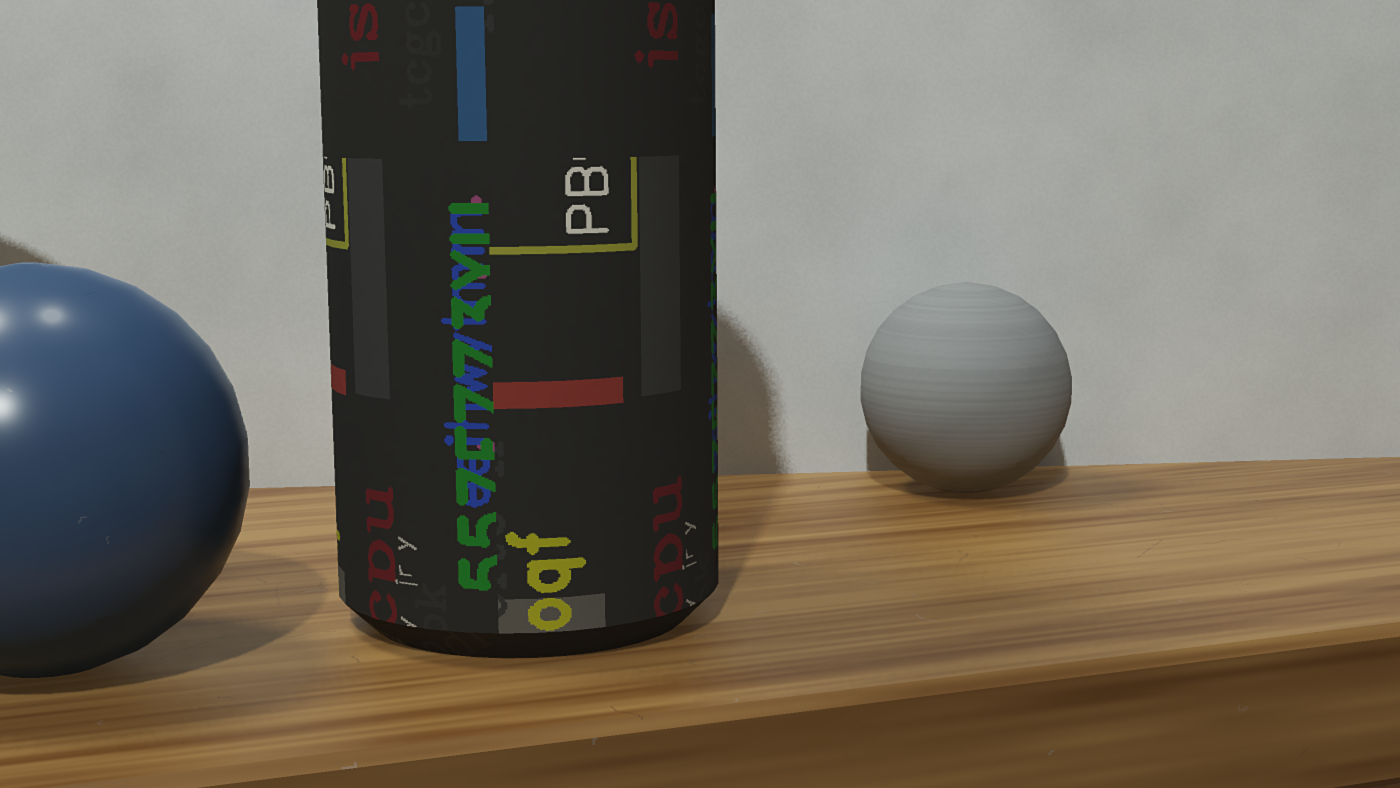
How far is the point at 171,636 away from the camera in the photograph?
33.1 centimetres

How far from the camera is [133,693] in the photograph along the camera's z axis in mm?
299

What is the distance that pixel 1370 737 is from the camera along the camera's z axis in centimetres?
33.4

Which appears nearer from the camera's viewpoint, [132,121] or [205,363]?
[205,363]

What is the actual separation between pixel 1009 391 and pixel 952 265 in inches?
2.25

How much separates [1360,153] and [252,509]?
0.938 feet

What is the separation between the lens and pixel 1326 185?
0.48m

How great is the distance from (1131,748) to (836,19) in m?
0.21

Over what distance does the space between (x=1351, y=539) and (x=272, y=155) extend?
259 millimetres

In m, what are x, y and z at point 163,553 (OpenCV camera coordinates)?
(-0.082, 0.024, 0.290)

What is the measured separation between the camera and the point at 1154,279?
1.563ft

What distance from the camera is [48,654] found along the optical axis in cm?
29.0

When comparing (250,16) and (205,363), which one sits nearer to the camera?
(205,363)

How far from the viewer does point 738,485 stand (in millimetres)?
459

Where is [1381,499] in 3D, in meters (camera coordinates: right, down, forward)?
(0.157, 0.024, 0.438)

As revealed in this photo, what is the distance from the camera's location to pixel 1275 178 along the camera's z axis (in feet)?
1.56

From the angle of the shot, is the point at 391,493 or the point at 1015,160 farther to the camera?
the point at 1015,160
